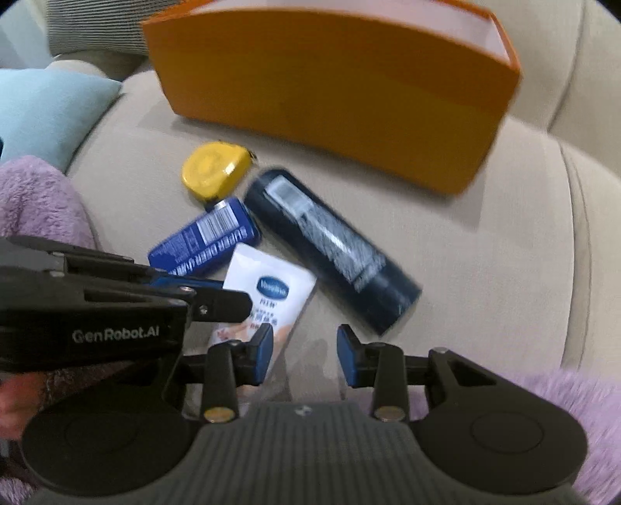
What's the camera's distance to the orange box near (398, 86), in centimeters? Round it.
14
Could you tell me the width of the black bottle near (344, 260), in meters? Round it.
0.04
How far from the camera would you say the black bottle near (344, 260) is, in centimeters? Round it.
16
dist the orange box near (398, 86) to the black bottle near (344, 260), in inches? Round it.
4
